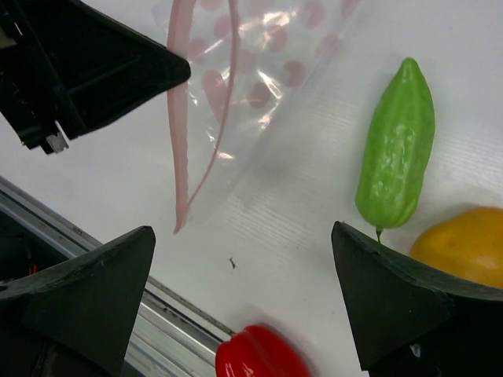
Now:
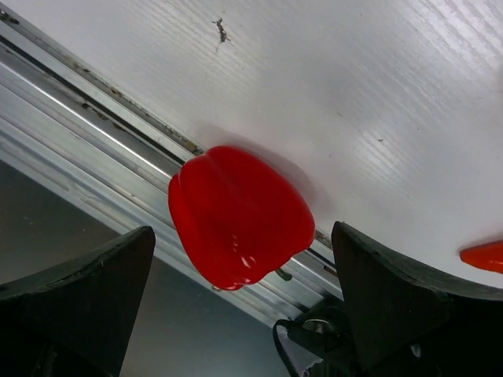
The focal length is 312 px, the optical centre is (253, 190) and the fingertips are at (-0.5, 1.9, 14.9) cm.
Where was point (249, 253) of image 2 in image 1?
out of view
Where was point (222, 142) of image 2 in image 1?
[251, 323]
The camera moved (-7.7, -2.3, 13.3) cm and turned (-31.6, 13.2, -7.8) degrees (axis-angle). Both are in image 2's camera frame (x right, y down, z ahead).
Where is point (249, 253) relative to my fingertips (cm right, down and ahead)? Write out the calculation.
Match in image 1: out of view, so can't triangulate
Depth by eye: about 17.7 cm
Right of the camera = (x - centre x) * depth / focal length = (249 - 253) * 17.7 / 312 = -0.2 cm
Down from the camera = (y - centre y) * depth / focal length = (253 - 190) * 17.7 / 312 = 3.6 cm
From the fingertips = (right, down, depth) - fingertips = (-0.2, 3.6, 17.7) - (-0.5, 1.9, 14.9) = (0.3, 1.7, 2.8) cm
Between the fingers? no
